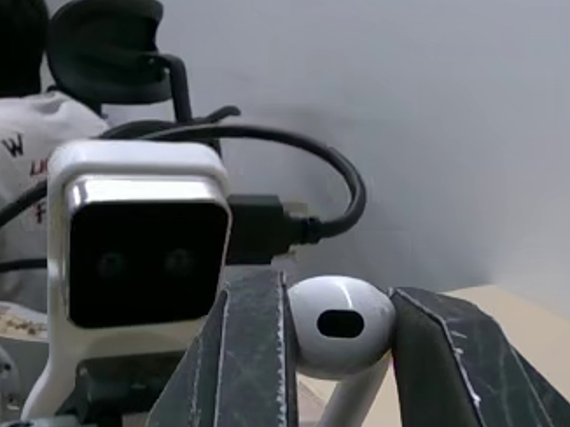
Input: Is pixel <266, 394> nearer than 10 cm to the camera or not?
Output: Yes
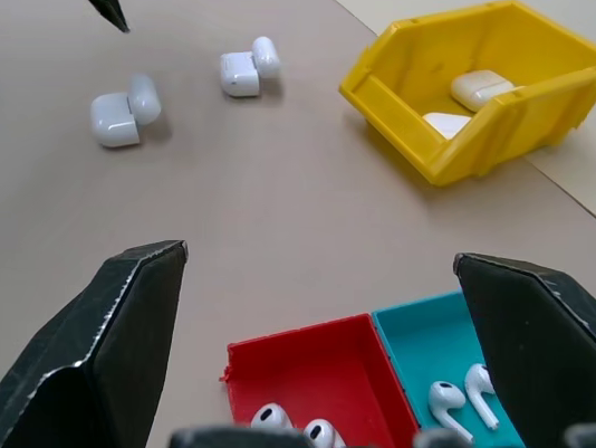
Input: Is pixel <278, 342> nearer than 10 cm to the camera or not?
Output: No
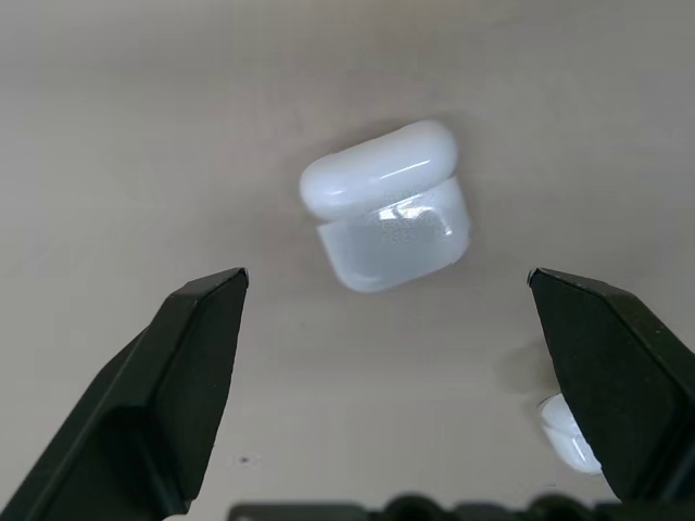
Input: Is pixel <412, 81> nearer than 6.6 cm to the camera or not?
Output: No
